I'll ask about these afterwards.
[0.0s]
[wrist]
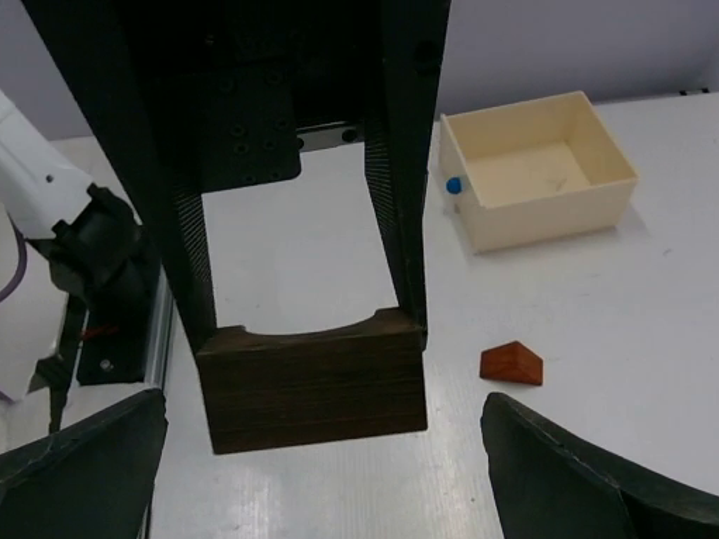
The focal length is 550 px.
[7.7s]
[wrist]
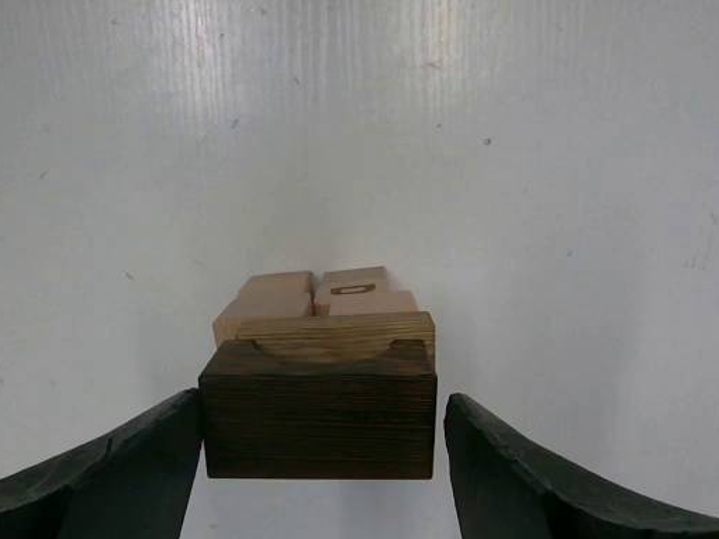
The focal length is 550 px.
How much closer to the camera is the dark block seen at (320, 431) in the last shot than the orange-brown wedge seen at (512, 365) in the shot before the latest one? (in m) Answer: 0.365
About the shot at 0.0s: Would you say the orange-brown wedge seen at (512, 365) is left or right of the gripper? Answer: right
